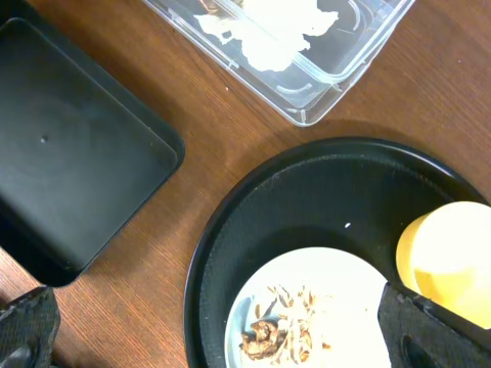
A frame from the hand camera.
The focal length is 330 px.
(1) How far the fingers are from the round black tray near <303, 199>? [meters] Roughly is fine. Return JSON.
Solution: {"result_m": 0.28}
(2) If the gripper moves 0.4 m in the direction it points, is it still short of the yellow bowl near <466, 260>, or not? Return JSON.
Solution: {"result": false}
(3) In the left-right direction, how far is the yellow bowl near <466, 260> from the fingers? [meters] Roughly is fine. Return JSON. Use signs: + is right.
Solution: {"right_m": 0.26}
